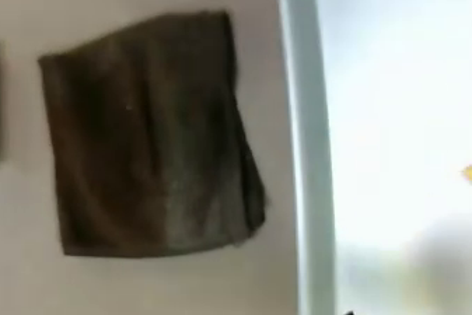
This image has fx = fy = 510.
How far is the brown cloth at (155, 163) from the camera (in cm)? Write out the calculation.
Actual size: about 16.3 cm
Opposite edges: (139, 25), (167, 254)
Size in pixels = sqrt((167 - 139)^2 + (254 - 25)^2) = 231 px
Depth = focal length * actual size / size in pixels = 510 * 16.3 / 231 = 36.0 cm
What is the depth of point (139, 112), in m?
0.356
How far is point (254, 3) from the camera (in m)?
0.320
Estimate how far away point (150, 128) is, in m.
0.351
